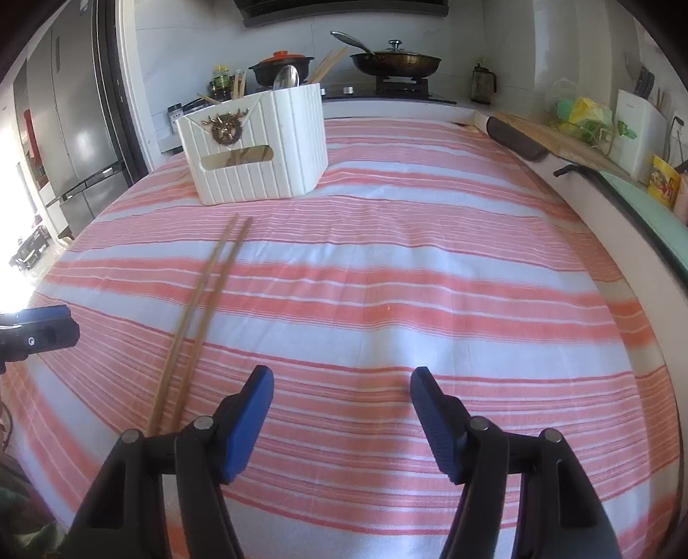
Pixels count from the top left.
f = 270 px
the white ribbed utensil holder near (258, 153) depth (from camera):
25.3 centimetres
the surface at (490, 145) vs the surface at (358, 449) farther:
the surface at (490, 145)
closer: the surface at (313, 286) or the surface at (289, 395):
the surface at (289, 395)
